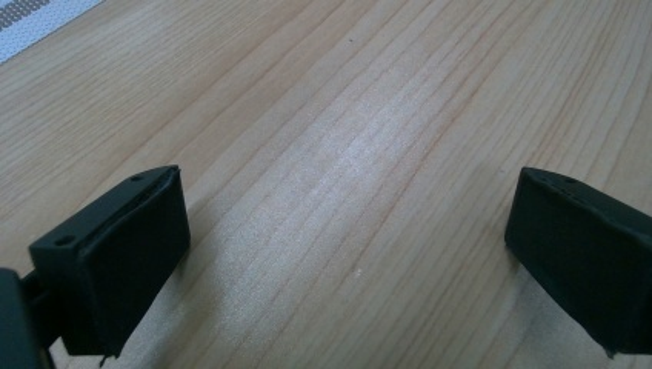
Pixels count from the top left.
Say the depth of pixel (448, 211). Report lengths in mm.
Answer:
Roughly 102 mm.
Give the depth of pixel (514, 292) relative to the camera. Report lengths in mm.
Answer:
Roughly 93 mm.
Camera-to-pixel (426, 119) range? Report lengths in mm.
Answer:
Roughly 114 mm.
